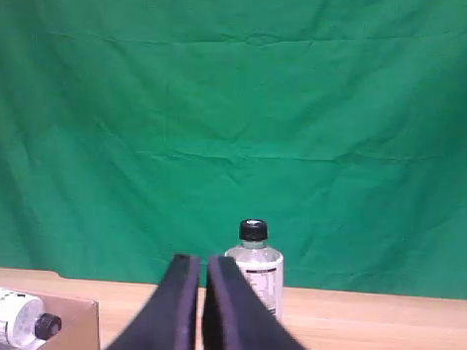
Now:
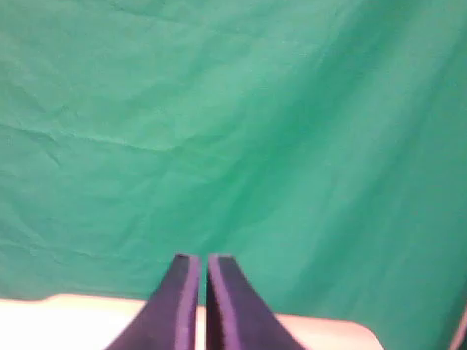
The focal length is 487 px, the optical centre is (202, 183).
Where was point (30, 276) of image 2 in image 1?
hidden
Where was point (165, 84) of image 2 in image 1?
[326, 97]
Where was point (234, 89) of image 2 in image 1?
[396, 89]
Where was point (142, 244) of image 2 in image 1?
[322, 255]
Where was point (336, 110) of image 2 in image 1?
out of view
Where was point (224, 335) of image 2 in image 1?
on the gripper
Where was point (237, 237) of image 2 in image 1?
[422, 240]
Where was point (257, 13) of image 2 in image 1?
[408, 15]
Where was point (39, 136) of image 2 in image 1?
[220, 161]
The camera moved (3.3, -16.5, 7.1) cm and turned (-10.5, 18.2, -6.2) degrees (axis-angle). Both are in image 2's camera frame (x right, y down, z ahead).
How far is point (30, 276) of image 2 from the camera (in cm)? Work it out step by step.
Same point in image 1: hidden, so can't triangulate
Estimated depth ≈ 103.7 cm
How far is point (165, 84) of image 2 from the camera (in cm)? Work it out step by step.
Same point in image 1: (326, 97)
Lens distortion: small
Corrected for the turn = (326, 97) rotated by (10.5, -18.2, 6.2) degrees = (184, 11)
Shift in y = 11 - 84 = -73 px
Pixels from centre = 11 - 183 = -172 px
Depth = (focal length * move down - pixels from centre * move ahead) / shift = (487 * (-16.5) - (-172) * 7.1) / (-73) = (-8035.5 - (-1221.2)) / (-73) = -6814.3 / (-73) = 93.3 cm
